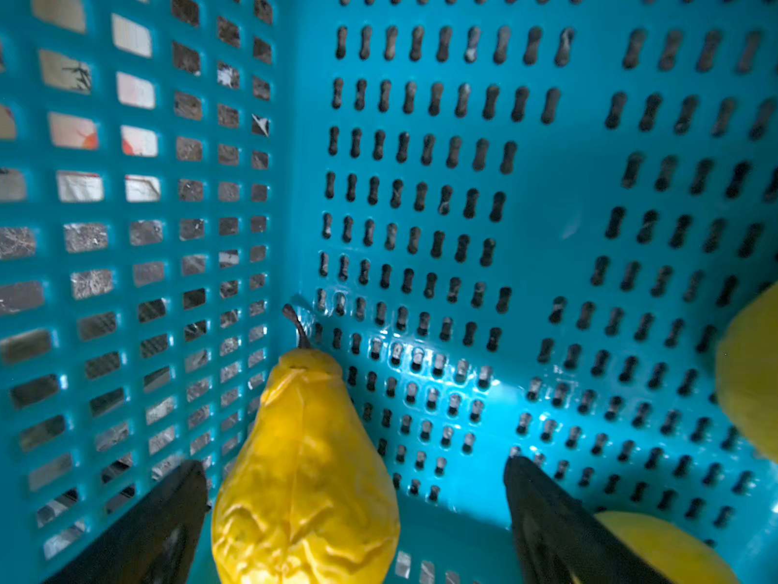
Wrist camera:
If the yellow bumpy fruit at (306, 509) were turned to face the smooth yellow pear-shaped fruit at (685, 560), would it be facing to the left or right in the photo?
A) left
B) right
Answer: B
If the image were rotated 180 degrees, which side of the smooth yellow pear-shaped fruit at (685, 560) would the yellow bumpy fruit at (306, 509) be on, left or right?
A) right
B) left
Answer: A
